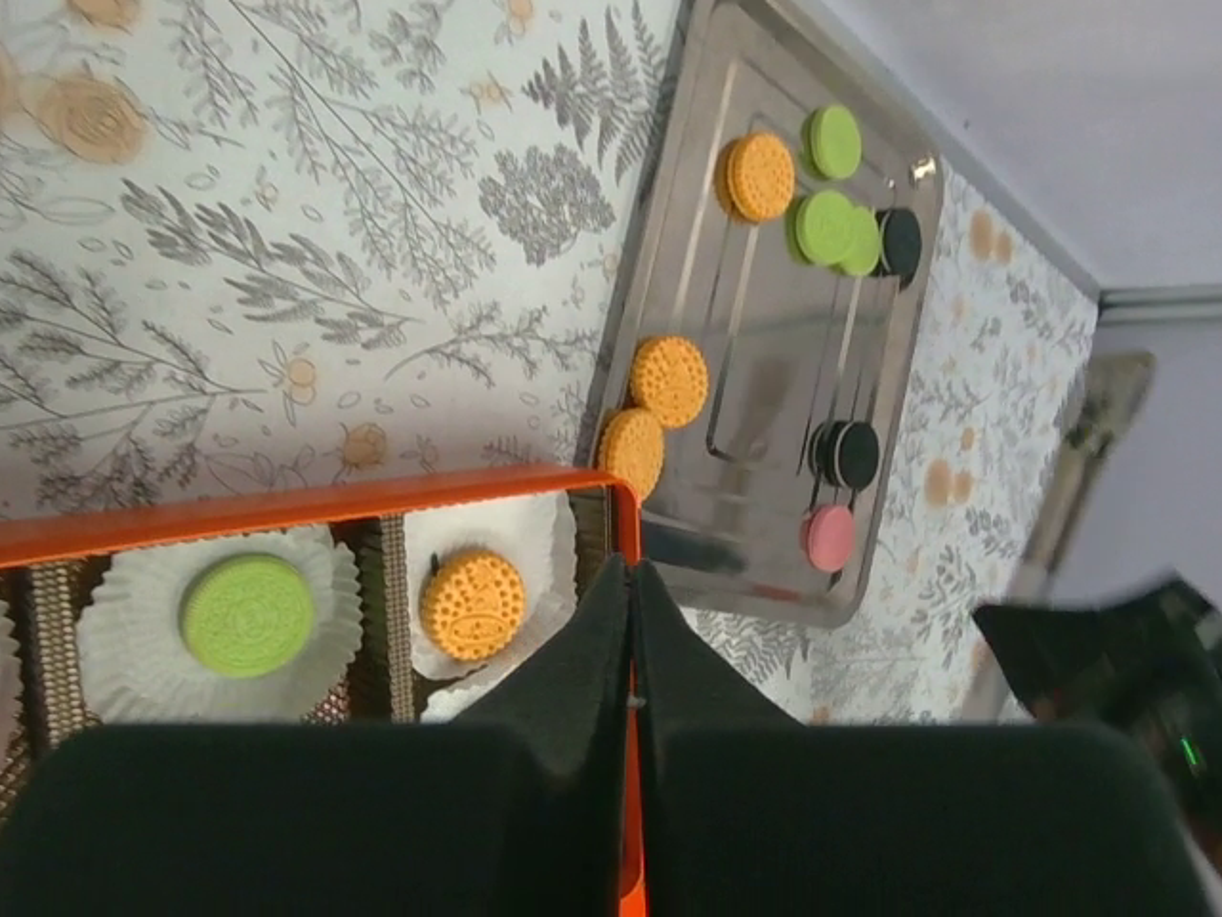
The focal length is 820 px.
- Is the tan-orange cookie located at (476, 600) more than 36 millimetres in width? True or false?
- true
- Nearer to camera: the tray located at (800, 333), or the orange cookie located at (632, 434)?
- Looking at the tray located at (800, 333) and the orange cookie located at (632, 434), the camera sits closer to the orange cookie.
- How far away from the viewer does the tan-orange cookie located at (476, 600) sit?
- Relative to the camera, the tan-orange cookie located at (476, 600) sits at a depth of 359 millimetres.
